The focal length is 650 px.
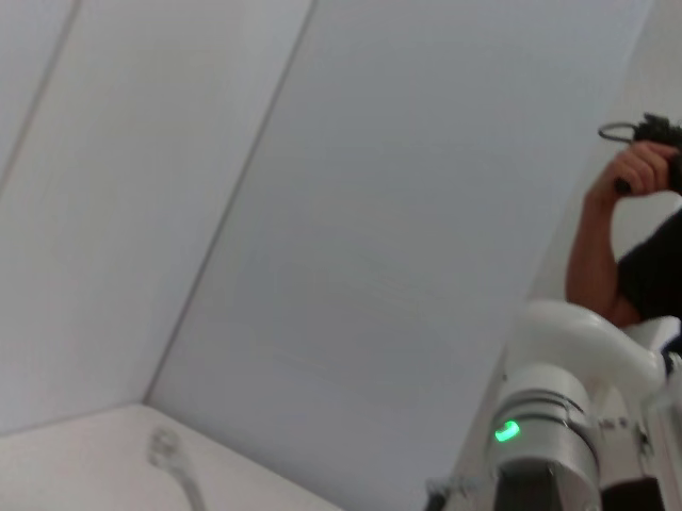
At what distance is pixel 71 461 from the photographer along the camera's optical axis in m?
0.59

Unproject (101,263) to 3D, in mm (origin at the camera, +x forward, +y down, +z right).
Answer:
(614, 5, -218)

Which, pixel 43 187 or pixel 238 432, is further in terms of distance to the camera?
pixel 238 432

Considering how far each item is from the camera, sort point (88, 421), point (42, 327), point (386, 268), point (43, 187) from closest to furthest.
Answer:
1. point (43, 187)
2. point (42, 327)
3. point (88, 421)
4. point (386, 268)

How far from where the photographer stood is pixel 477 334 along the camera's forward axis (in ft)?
2.54

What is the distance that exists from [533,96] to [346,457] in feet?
1.60

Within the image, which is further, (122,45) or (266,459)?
(266,459)

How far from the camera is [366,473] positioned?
785 mm

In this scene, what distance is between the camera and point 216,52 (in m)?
0.65

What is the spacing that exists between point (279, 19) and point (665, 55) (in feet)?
2.46

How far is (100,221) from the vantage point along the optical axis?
1.917ft

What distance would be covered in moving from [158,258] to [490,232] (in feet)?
1.26

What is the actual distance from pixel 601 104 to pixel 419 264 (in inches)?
11.12

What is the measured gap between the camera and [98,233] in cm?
58.8

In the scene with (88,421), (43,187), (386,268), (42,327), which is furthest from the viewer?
(386,268)

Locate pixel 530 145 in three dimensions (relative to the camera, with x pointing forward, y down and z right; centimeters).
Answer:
(77.3, -13.5, 23.2)

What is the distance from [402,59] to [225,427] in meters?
0.50

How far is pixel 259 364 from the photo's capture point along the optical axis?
0.81 meters

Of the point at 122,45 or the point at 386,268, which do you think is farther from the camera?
the point at 386,268

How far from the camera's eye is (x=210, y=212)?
78.7 centimetres

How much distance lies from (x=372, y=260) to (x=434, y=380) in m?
0.16

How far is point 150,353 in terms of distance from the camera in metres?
0.80

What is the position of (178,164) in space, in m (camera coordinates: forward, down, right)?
(0.667, -0.097, -0.159)
